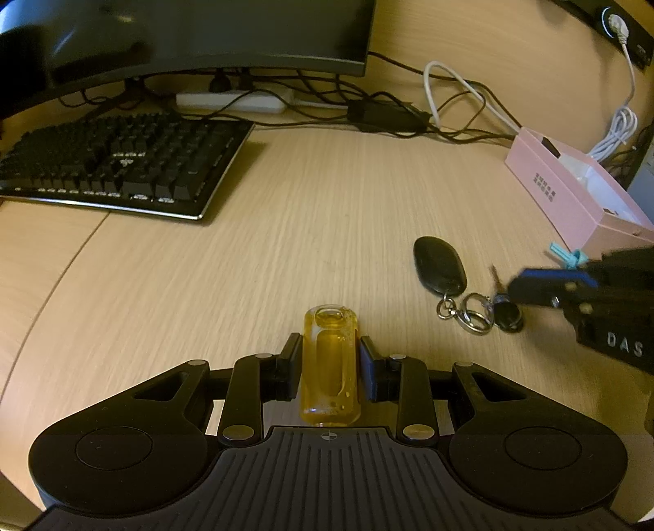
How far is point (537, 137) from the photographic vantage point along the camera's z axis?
352mm

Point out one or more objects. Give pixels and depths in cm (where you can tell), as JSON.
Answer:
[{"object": "small amber glass bottle", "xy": [330, 367]}, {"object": "monitor", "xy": [184, 36], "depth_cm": 25.4}, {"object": "black oval fob", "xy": [440, 263], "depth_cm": 21.8}, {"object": "black keyboard", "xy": [119, 163], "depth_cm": 22.9}, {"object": "black-headed key", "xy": [507, 314], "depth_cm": 19.7}, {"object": "wooden desk", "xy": [327, 228], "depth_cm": 24.8}]

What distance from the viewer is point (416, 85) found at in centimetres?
40.7

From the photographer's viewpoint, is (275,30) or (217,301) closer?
(217,301)

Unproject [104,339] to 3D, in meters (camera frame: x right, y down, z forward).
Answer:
(-0.147, 0.047, 0.156)

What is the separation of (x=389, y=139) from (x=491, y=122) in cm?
21.7

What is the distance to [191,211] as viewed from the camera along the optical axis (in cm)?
21.9

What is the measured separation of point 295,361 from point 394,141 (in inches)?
13.75

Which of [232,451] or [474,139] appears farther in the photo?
[474,139]

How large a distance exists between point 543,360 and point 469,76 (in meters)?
0.42

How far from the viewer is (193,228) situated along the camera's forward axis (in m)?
0.23

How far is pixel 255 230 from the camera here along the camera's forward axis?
0.24 meters

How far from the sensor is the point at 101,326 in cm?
16.1

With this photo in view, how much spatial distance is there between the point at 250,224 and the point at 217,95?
0.923 feet

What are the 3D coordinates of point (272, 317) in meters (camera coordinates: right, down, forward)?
(-0.036, 0.032, 0.187)

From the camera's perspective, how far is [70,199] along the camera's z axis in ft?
0.70

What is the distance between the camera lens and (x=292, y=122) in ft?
1.25

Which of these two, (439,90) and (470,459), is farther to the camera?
(439,90)
